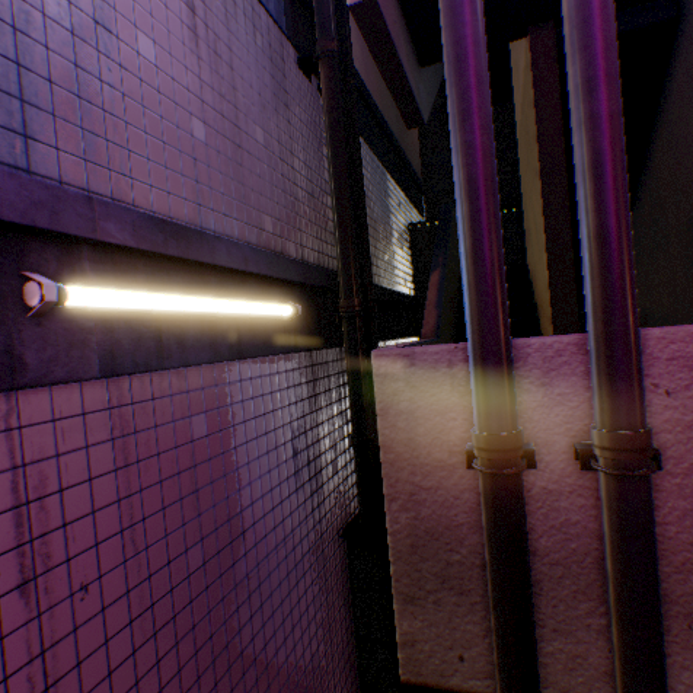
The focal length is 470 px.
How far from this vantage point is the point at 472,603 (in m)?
2.75

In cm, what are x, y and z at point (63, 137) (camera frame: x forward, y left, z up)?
(194, 120, 88)

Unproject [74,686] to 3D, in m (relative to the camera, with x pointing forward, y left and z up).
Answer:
(1.77, 1.06, -1.33)

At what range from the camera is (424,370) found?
9.13ft

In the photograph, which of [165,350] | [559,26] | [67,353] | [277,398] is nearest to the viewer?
[67,353]

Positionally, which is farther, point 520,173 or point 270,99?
point 520,173

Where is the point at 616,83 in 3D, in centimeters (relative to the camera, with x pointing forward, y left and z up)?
(207, -116, 114)

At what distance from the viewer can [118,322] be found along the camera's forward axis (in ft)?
6.94

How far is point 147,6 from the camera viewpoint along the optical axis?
2520 mm

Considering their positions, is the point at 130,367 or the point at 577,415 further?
the point at 577,415

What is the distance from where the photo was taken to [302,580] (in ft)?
12.2

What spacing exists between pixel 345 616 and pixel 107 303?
13.1 feet

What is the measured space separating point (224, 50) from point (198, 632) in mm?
3716

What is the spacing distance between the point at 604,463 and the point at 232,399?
2.09 metres

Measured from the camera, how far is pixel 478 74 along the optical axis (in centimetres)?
223

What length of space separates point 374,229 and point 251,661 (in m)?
5.63

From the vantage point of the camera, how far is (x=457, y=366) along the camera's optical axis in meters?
2.72

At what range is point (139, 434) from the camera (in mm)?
2199

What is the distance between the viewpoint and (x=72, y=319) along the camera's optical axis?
188 centimetres

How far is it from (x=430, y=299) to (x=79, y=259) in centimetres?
462

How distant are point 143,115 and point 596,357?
254 cm

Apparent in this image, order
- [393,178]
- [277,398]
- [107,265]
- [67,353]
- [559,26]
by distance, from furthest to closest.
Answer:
[393,178] → [559,26] → [277,398] → [107,265] → [67,353]

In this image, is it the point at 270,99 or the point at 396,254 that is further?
the point at 396,254
